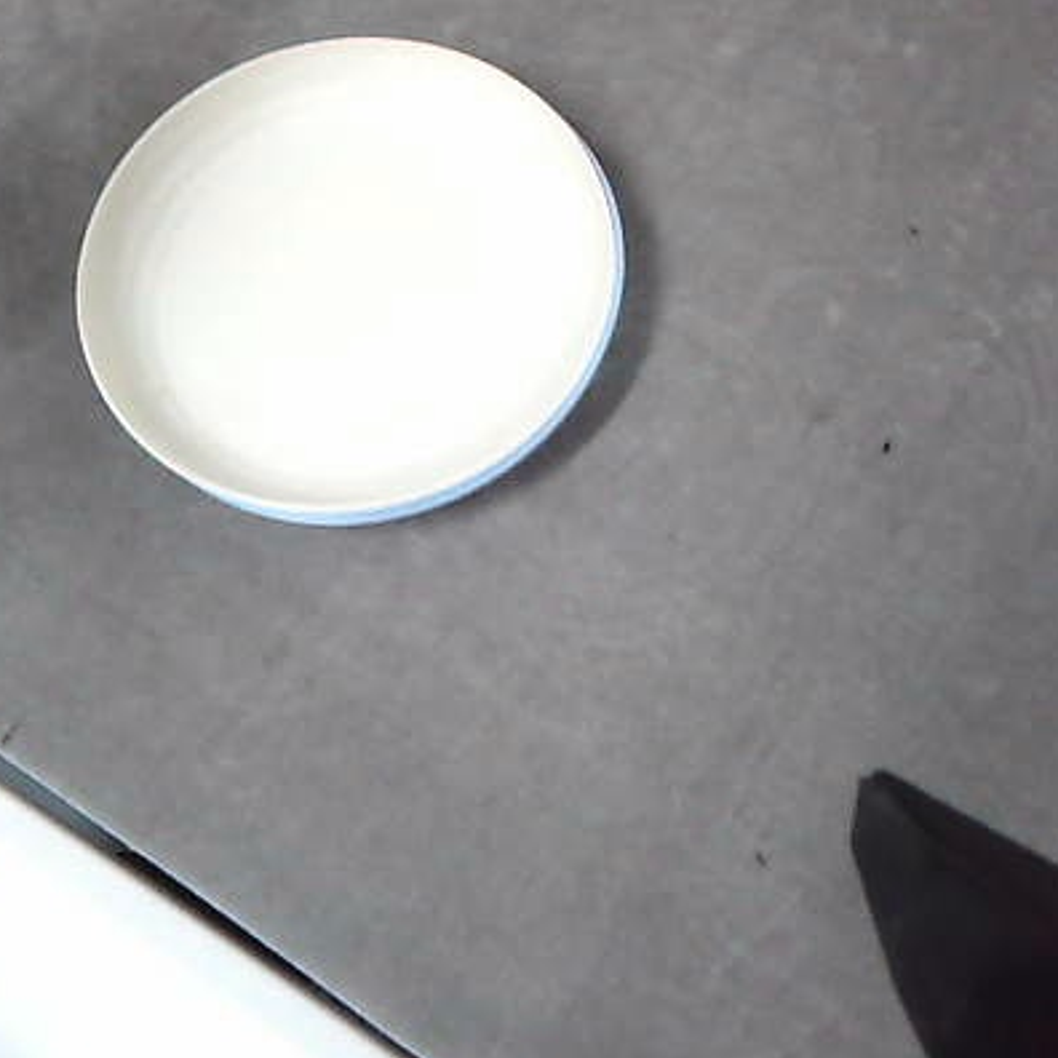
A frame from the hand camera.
Tell me the width of the white plate in the real world. Roughly is fine. Reply in plain English. Answer: About 20 cm, judging by the image.
